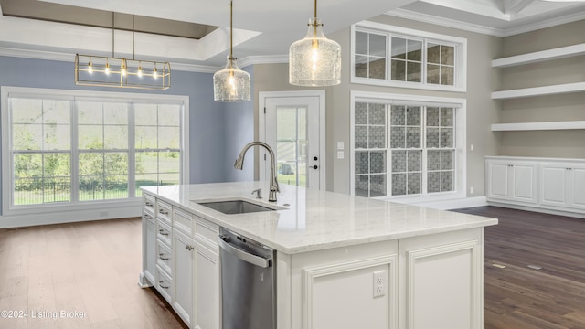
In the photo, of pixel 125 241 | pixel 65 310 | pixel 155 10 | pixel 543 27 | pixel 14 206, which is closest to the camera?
pixel 65 310

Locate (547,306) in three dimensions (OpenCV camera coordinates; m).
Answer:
(1.88, 1.05, 3.17)

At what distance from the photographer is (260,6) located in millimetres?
4336

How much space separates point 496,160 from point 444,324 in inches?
257

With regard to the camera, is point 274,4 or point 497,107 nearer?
point 274,4

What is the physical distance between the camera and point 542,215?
23.2 feet

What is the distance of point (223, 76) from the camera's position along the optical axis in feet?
10.9

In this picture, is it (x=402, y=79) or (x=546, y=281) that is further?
(x=402, y=79)

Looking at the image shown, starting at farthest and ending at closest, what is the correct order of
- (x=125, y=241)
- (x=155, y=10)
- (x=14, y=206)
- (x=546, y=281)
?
(x=14, y=206) > (x=125, y=241) > (x=155, y=10) > (x=546, y=281)

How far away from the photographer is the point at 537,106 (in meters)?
7.70

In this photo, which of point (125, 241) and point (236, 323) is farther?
point (125, 241)

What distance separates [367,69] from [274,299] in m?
5.44

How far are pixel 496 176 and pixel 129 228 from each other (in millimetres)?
6354

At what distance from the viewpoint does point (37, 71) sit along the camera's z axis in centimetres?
629

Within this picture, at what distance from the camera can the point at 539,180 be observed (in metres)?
7.20

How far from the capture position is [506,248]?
491 centimetres

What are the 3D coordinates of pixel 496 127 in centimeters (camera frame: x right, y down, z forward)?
(381, -69, 801)

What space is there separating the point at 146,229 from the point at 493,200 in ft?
21.6

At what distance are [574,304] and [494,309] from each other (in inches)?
24.7

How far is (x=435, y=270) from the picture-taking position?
2.09 meters

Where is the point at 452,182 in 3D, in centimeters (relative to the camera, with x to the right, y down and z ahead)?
(288, 32, 777)

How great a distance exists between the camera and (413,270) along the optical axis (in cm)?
202

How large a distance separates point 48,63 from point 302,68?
549 cm
